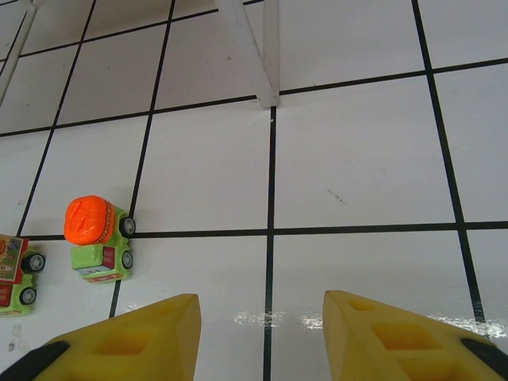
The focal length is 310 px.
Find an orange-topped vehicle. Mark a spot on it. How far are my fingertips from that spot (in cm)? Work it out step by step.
Where the fingertips would meet: pixel (260, 309), depth ≈ 9.3 cm
Orange-topped vehicle: pixel (98, 226), depth ≈ 18.2 cm
Forward = object depth − fingertip depth = 18.2 − 9.3 = 8.9 cm
Right of the fingertips ≈ -9.3 cm
Down from the fingertips ≈ -1.5 cm
Straight-line distance = √(forward² + right² + down²) = √(8.9² + (-9.3)² + (-1.5)²) = 13.0 cm
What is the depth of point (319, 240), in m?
0.18
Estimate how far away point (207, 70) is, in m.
0.25
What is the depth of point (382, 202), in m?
0.17
